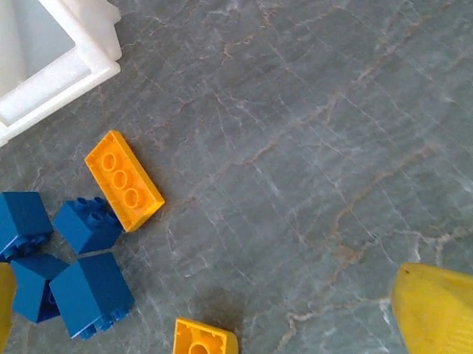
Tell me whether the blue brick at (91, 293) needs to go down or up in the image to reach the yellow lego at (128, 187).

Up

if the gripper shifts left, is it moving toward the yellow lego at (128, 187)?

Yes

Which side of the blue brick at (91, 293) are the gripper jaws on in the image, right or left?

Right

